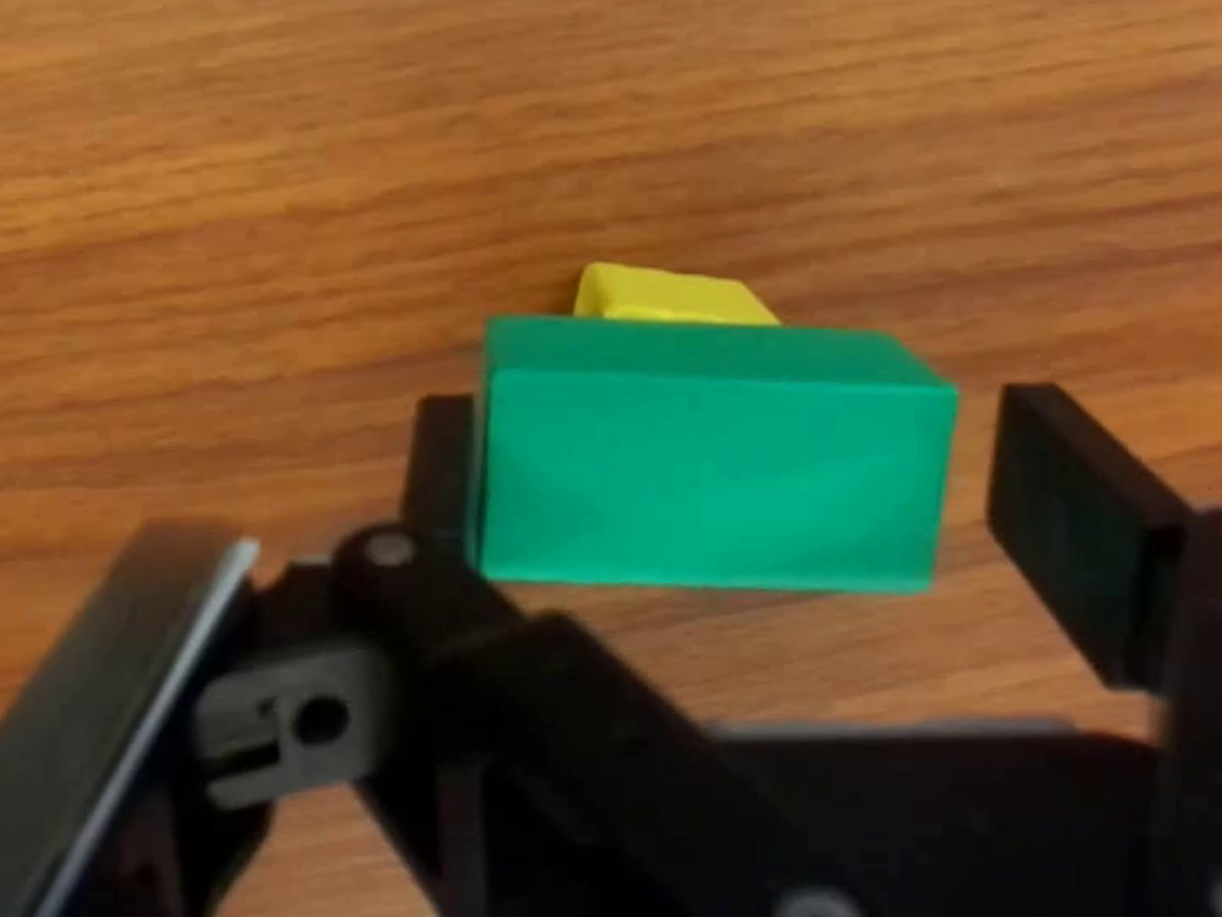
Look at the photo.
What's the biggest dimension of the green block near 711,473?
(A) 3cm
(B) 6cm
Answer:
(B) 6cm
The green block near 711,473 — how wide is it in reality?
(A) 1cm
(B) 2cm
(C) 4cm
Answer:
(C) 4cm
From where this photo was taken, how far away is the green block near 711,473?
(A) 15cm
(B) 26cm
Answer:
(A) 15cm
